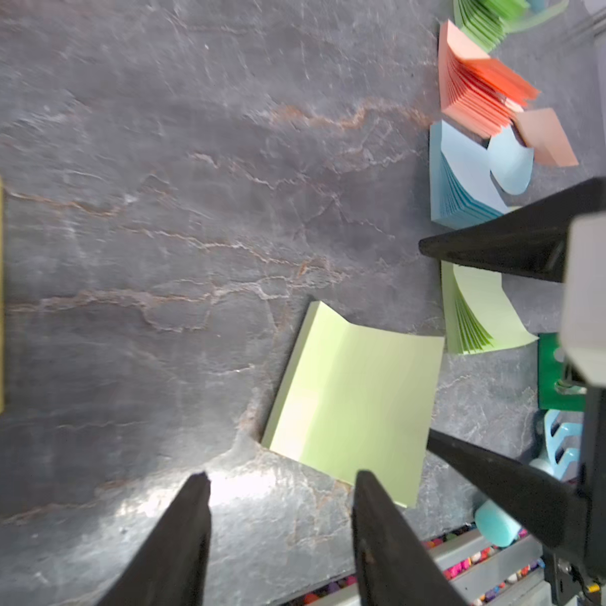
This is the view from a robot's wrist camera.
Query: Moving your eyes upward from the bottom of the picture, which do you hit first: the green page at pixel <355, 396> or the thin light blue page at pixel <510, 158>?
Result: the green page
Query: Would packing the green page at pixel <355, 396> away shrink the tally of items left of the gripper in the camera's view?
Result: no
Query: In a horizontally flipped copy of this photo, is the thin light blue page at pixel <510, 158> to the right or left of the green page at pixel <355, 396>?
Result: left
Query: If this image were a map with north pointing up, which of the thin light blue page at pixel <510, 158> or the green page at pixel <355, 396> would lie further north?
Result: the thin light blue page
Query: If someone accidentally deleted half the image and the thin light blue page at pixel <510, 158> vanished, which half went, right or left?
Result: right
